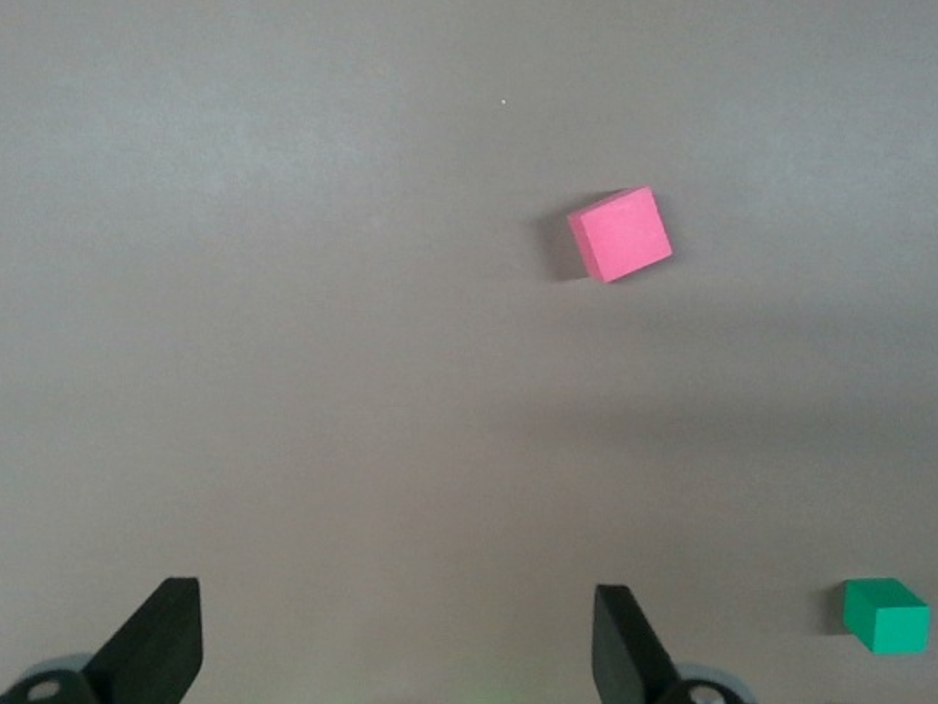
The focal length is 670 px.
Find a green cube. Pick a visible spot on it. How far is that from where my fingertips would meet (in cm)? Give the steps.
Where the fingertips would meet: at (398, 622), depth ≈ 16.4 cm
Green cube: at (887, 613), depth ≈ 62.2 cm
Ahead = object depth − fingertip depth = 62.2 − 16.4 = 45.8 cm
Right of the fingertips ≈ 43.1 cm
Down from the fingertips ≈ 16.7 cm
Total distance = √(ahead² + right² + down²) = √(45.8² + 43.1² + 16.7²) = 65.1 cm
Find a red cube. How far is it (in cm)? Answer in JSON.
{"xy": [621, 237], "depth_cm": 53.7}
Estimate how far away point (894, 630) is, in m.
0.626
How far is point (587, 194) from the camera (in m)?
0.589
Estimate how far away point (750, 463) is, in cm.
64.2
